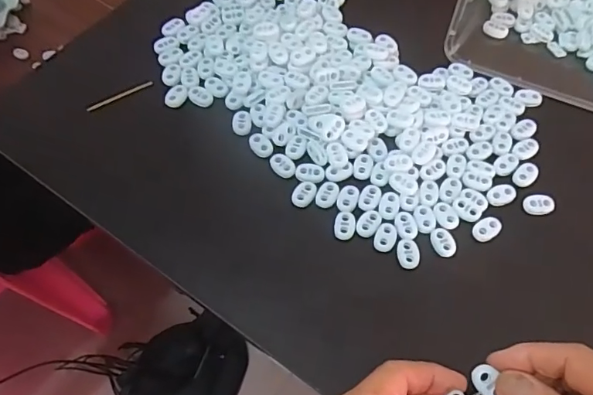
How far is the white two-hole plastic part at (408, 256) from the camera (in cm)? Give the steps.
Edges: (408, 238), (408, 270)
True size ≈ 2.2 cm
Size in the image = 270 - 238 = 32 px
Focal length ≈ 480 px
Distance = focal length × true size / size in the image = 480 × 2.2 / 32 = 33.0 cm
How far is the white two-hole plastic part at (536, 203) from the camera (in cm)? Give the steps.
Edges: (522, 204), (555, 204)
True size ≈ 2.5 cm
Size in the image = 555 - 522 = 33 px
Distance = focal length × true size / size in the image = 480 × 2.5 / 33 = 36.4 cm
